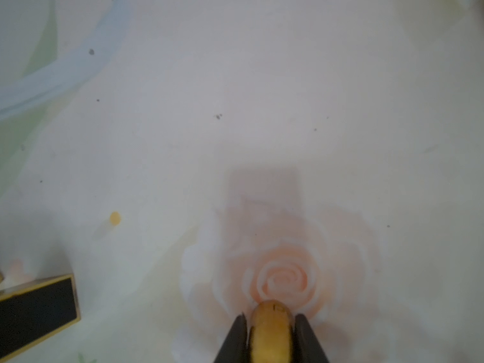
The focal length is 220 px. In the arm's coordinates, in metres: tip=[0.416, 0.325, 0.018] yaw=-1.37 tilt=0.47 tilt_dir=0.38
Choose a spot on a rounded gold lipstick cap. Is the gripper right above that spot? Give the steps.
Rounded gold lipstick cap: at (271, 336)
Going straight down, the gripper lands at: (271, 323)
Error right in the picture: about 0.002 m
Error up in the picture: about 0.006 m, ignoring height (the point only appears below the landing spot because of the viewpoint)
Picture right, in the arm's axes = (cos(yaw), sin(yaw)) = (cos(-1.37), sin(-1.37)) = (0.199, -0.980)
Picture up, in the arm's axes = (-sin(yaw), cos(yaw)) = (0.980, 0.199)
Move = error right * picture right + error up * picture up = 0.002 * (0.199, -0.980) + 0.006 * (0.980, 0.199) = (0.006, -0.001) m
Target = tip + move = (0.416, 0.325) + (0.006, -0.001) = (0.422, 0.324) m
Distance to move = sqrt(0.006^2 + (-0.001)^2) = 0.006 m
Lined up (within 0.02 m)? 0.006 < 0.02, so yes
